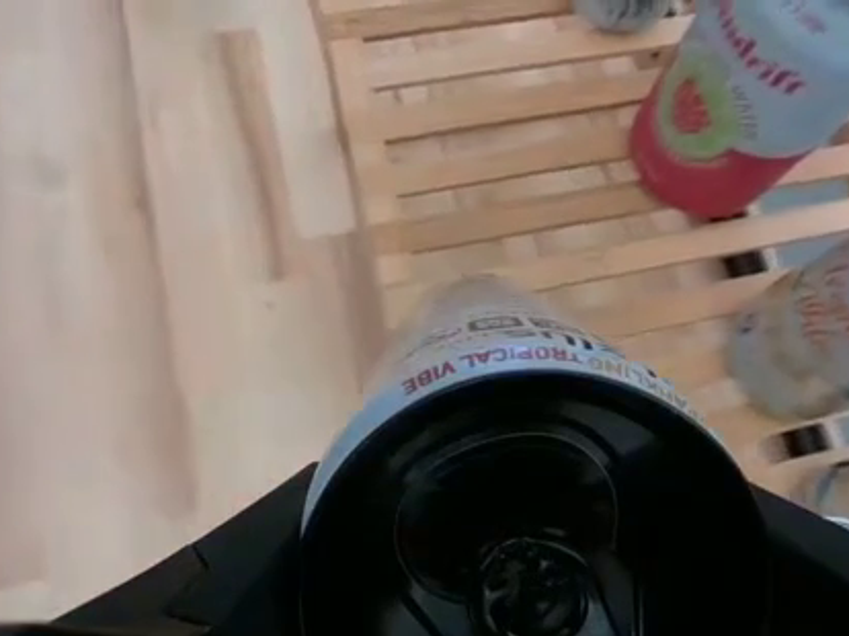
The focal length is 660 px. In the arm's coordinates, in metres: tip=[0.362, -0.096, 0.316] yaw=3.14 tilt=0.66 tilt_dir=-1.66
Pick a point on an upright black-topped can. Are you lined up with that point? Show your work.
Upright black-topped can: pixel (528, 538)
Where the gripper would land if it went straight down: (519, 486)
Error right in the picture ≈ -0.004 m
Error up in the picture ≈ -0.010 m
Picture right, in the arm's axes = (cos(yaw), sin(yaw)) = (cos(3.14), sin(3.14)) = (-1.000, 0.002)
Picture up, in the arm's axes = (-sin(yaw), cos(yaw)) = (-0.002, -1.000)
Move = error right × picture right + error up × picture up = -0.004 × (-1.000, 0.002) + (-0.010) × (-0.002, -1.000) = (0.004, 0.010) m
Goal = tip + move = (0.362, -0.096) + (0.004, 0.010) = (0.366, -0.086) m
Length of the move = √(0.004² + 0.010²) = 0.011 m
Lined up (within 0.02 m)? 0.011 < 0.02, so yes
